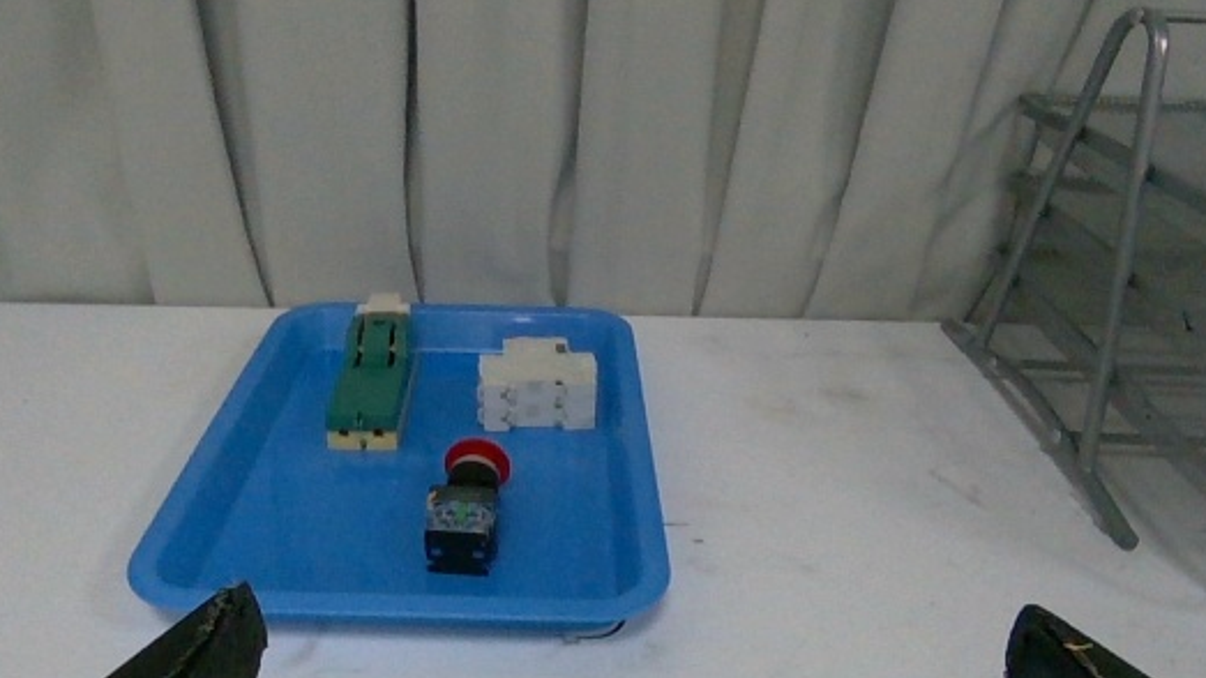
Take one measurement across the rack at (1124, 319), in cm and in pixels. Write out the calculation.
Actual size ≈ 28.9 cm
Edge pixels: (1109, 28), (1109, 533)
Size in the image = 533 - 28 = 505 px
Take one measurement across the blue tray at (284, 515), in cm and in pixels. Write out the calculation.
Actual size ≈ 25.8 cm
Edge pixels: (193, 458), (654, 472)
Size in the image = √((654 - 193)² + (472 - 458)²) = 461 px
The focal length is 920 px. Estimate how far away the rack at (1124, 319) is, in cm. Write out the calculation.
Depth = focal length × actual size / size in the image = 920 × 28.9 / 505 = 52.6 cm
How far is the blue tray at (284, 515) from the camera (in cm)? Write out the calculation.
Depth = focal length × actual size / size in the image = 920 × 25.8 / 461 = 51.5 cm
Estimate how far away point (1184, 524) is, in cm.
52.9
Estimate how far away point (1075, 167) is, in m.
0.603
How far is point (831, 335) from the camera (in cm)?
72.6
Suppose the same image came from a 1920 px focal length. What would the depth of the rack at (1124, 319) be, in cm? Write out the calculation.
Depth = focal length × actual size / size in the image = 1920 × 28.9 / 505 = 109.9 cm
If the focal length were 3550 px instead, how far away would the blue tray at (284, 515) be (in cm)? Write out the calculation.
Depth = focal length × actual size / size in the image = 3550 × 25.8 / 461 = 198.7 cm
